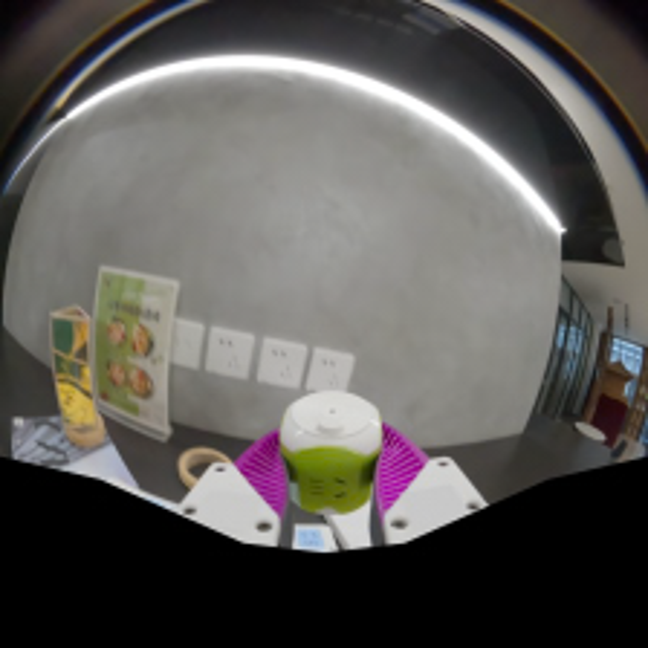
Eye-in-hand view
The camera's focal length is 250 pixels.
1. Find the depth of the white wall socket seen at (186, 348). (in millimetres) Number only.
439
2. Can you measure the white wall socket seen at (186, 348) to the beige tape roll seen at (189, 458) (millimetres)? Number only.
210
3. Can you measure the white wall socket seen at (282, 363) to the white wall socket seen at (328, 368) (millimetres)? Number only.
94
